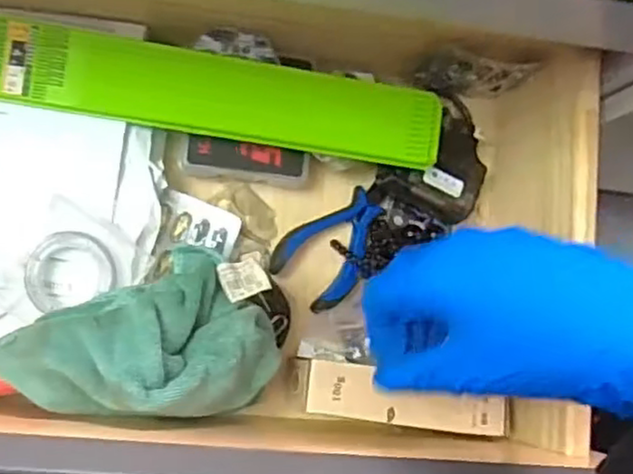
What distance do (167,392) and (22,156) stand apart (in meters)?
0.170

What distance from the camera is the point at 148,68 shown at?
0.395 m

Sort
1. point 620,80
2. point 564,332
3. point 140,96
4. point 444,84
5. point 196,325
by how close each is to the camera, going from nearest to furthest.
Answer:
point 564,332 → point 196,325 → point 140,96 → point 620,80 → point 444,84

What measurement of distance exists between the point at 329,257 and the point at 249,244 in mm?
55

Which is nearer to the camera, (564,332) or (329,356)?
(564,332)

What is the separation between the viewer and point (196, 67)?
407 millimetres

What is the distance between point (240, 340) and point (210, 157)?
0.132 metres

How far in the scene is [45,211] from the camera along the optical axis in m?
0.384

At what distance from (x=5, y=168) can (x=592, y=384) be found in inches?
12.67

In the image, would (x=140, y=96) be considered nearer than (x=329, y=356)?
Yes

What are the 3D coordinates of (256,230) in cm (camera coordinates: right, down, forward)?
(-4.1, -0.5, 45.1)

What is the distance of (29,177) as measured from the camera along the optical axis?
382mm

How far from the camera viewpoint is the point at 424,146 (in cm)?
44.1

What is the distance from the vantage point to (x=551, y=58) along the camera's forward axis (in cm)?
44.2

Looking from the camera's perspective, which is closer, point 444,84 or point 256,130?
point 256,130

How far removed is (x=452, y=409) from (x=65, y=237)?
0.822 feet

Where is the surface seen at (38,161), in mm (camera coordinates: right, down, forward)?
(-165, -45, 382)

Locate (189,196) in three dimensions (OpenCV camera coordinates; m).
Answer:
(-0.083, -0.026, 0.429)

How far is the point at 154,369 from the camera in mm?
321

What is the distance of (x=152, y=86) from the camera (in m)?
0.397

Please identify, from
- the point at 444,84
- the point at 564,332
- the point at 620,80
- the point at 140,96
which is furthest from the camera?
the point at 444,84

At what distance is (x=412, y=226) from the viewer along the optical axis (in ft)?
1.536

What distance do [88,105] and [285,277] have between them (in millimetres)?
168
